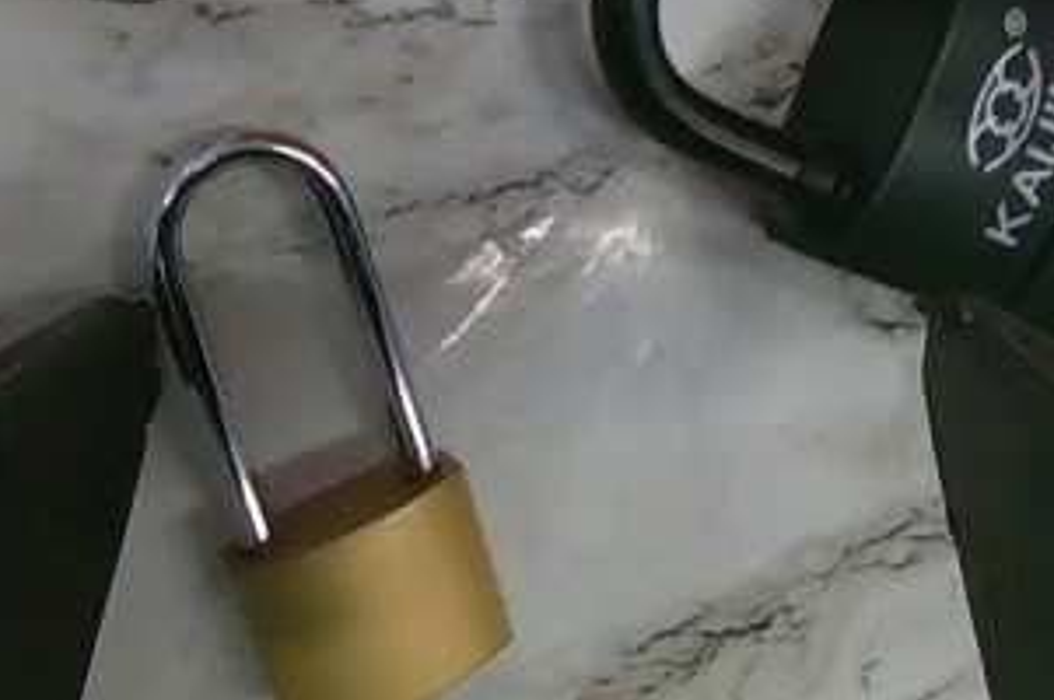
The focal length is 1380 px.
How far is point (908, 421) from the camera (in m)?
0.216
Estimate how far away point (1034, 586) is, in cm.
11.3
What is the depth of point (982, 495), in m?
0.129
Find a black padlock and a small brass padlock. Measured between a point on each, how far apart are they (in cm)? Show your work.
Black padlock: pixel (996, 106), depth ≈ 17.4 cm
Small brass padlock: pixel (365, 596), depth ≈ 15.9 cm
Offset in the image plane ≈ 9.6 cm
Depth offset = 17.4 − 15.9 = 1.5 cm
Distance = √(offset in the image plane² + depth offset²) = √(9.6² + 1.5²) = 9.7 cm
